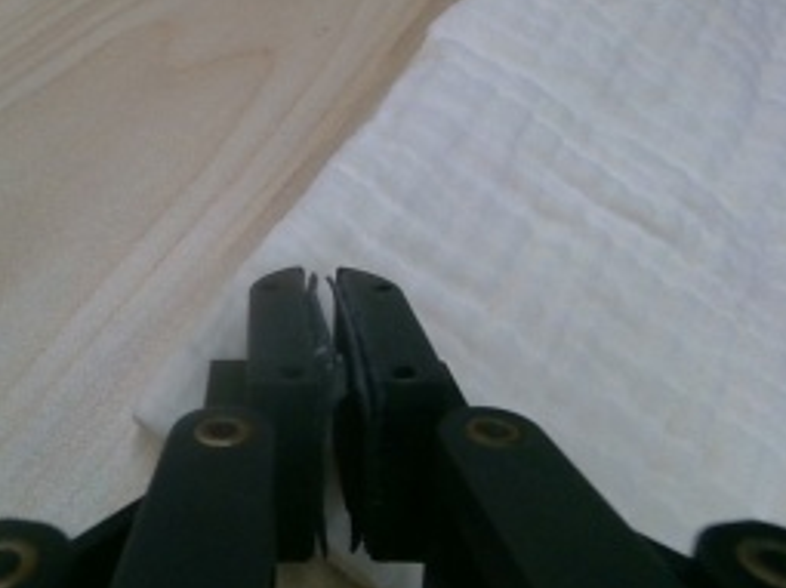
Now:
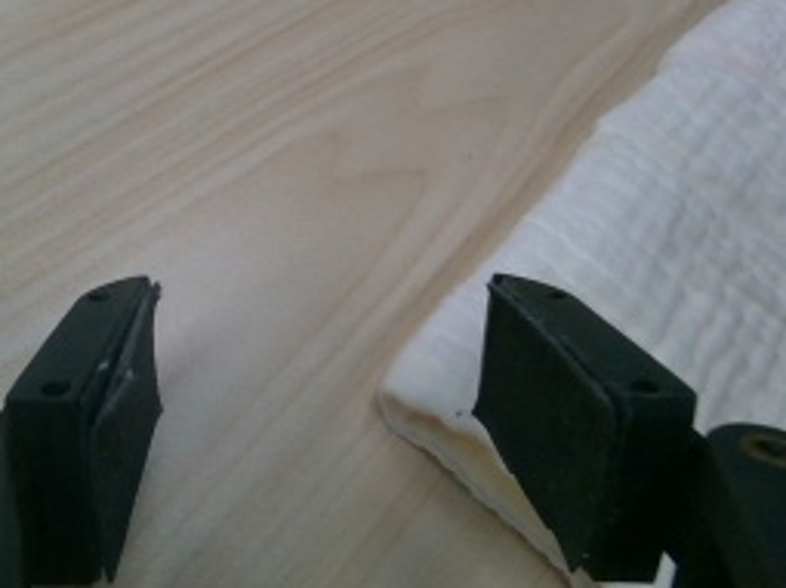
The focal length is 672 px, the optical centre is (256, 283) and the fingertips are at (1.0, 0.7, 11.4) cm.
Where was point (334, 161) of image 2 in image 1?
[165, 50]
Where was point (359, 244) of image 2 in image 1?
[194, 135]
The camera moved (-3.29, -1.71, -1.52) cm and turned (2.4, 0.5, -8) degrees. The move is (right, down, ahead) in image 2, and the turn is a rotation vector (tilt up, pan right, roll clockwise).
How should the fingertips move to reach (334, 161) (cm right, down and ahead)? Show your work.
Same point in image 1: (165, 50)
Lens distortion: small
Without the rotation = (165, 50) rotated by (-2.4, -0.5, 8) degrees = (191, 70)
Disparity in x = 191 - 334 = -143 px
Pixels from centre = 191 - 256 = -65 px
Depth = (focal length * move right - pixels from centre * move ahead) / disparity = (672 * (-3.29) - (-65) * (-1.52)) / (-143) = (-2210.88 - 98.8) / (-143) = -2309.68 / (-143) = 16.2 cm
Right of the camera = (x - centre x) * depth / focal length = (334 - 256) * 16.2 / 672 = 1.9 cm
Down from the camera = (y - centre y) * depth / focal length = (161 - 283) * 16.2 / 672 = -2.9 cm
From the fingertips = (right, down, depth) - fingertips = (1.9, -2.9, 16.2) - (1.0, 0.7, 11.4) = (0.9, -3.6, 4.8) cm
Would the fingertips close on that exact spot? no
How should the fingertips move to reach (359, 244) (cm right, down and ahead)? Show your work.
Same point in image 1: (194, 135)
Lens distortion: small
Without the rotation = (194, 135) rotated by (-2.4, -0.5, 8) degrees = (208, 157)
Disparity in x = 208 - 359 = -151 px
Pixels from centre = 208 - 256 = -48 px
Depth = (focal length * move right - pixels from centre * move ahead) / disparity = (672 * (-3.29) - (-48) * (-1.52)) / (-151) = (-2210.88 - 72.96) / (-151) = -2283.84 / (-151) = 15.1 cm
Right of the camera = (x - centre x) * depth / focal length = (359 - 256) * 15.1 / 672 = 2.3 cm
Down from the camera = (y - centre y) * depth / focal length = (244 - 283) * 15.1 / 672 = -0.9 cm
From the fingertips = (right, down, depth) - fingertips = (2.3, -0.9, 15.1) - (1.0, 0.7, 11.4) = (1.3, -1.6, 3.7) cm
Would the fingertips close on that exact spot? no
